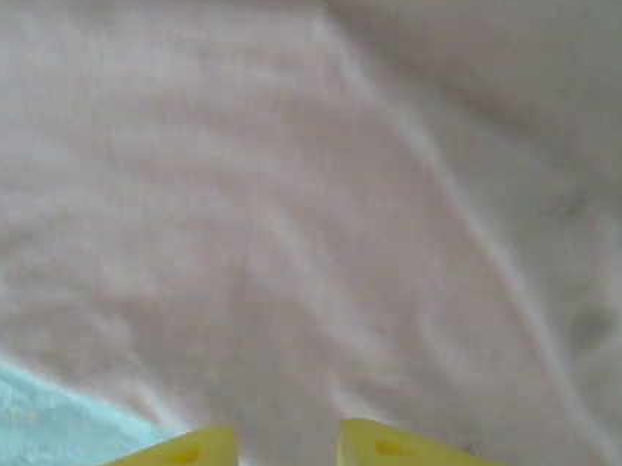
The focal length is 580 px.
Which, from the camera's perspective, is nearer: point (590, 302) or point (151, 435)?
point (590, 302)

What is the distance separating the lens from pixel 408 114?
0.558 ft

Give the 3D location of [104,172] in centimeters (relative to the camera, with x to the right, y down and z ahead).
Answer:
(-6.7, -2.0, 18.3)

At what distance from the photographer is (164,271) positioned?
0.186 metres

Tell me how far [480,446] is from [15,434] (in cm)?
16.1

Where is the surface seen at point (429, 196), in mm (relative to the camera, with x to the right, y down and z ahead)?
(35, -11, 173)

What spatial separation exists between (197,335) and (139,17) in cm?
10.2

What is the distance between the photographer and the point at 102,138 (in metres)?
0.180

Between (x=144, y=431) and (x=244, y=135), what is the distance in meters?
0.107

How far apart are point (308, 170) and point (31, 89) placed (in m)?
0.093

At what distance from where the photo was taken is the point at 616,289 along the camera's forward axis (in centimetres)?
16.9

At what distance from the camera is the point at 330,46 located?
0.170 metres

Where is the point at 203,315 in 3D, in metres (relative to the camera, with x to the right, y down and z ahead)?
(-0.035, 0.027, 0.187)

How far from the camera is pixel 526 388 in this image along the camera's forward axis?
177 mm

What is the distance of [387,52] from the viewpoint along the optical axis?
6.64 inches

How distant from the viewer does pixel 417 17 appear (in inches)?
6.55

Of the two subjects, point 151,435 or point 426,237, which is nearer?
point 426,237

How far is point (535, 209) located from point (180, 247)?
0.356ft

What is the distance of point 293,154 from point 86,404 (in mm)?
113

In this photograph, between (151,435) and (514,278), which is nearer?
(514,278)

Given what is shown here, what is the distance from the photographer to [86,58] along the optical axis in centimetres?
17.9
